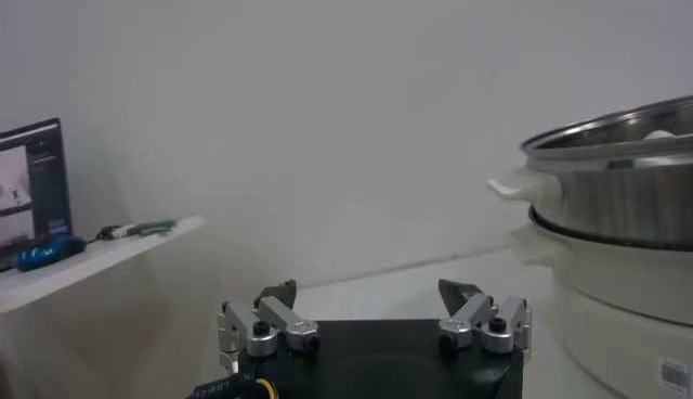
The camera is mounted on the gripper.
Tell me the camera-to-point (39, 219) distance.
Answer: 680 mm
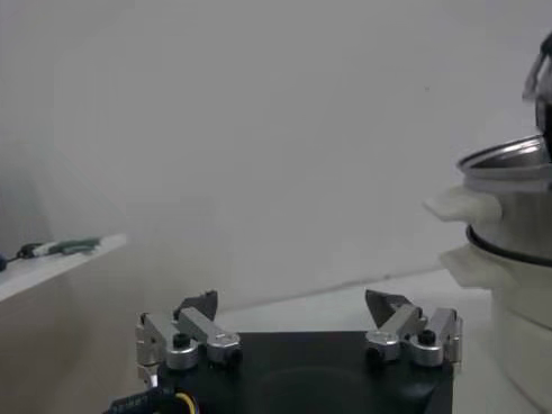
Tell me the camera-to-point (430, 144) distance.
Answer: 657 mm
